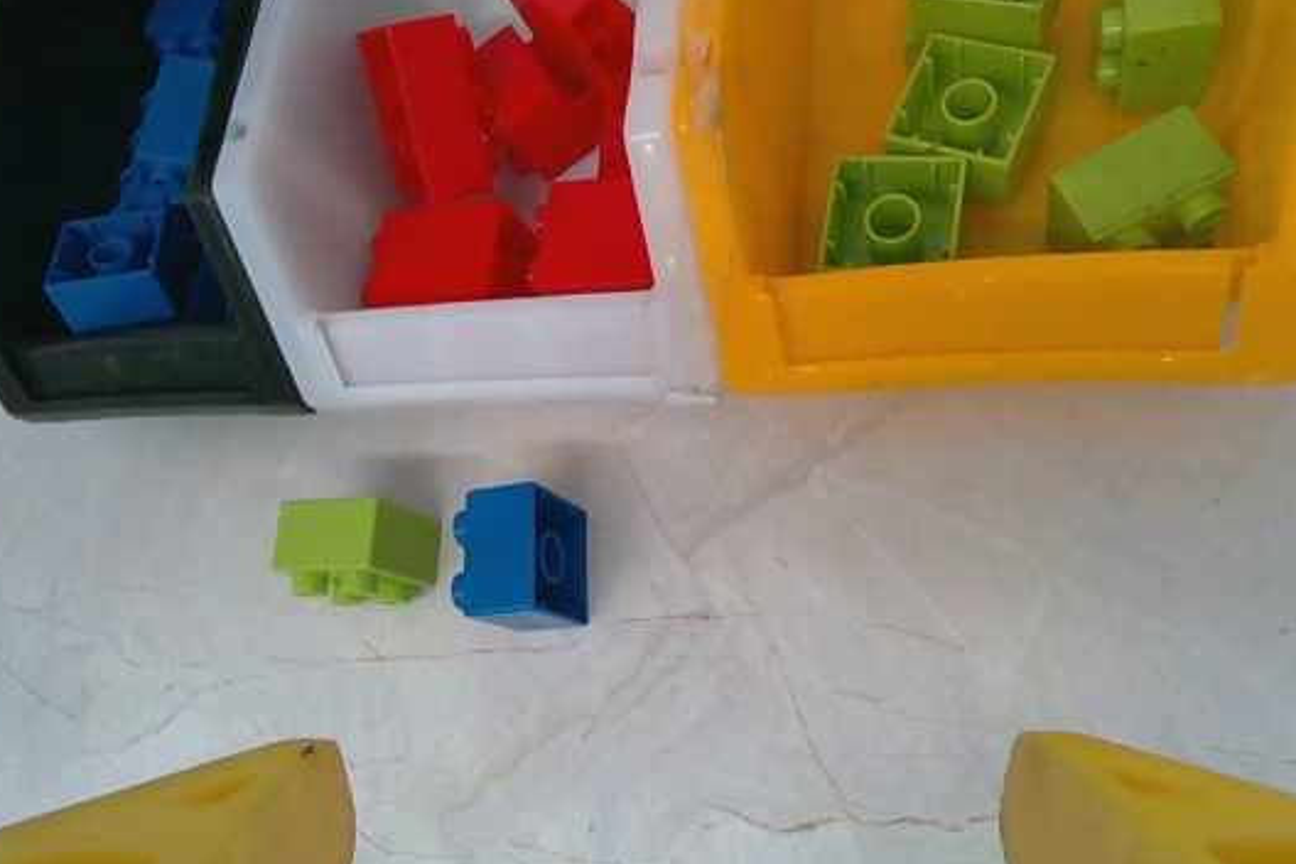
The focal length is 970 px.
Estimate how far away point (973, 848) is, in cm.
20.6
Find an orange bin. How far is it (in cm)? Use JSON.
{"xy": [1002, 322], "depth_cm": 19.4}
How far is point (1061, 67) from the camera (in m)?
0.252
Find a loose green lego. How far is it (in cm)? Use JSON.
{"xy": [357, 548], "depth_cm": 24.8}
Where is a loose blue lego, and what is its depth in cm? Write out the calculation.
Position in the image: (526, 555)
Edges: (520, 484), (520, 624)
Span in pixels = 624 - 484 = 140 px
Real span ≈ 3.4 cm
Depth = focal length * real span / span in pixels = 970 * 3.4 / 140 = 23.6 cm
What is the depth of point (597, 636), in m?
0.251
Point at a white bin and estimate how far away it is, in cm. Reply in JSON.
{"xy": [487, 349], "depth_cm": 23.7}
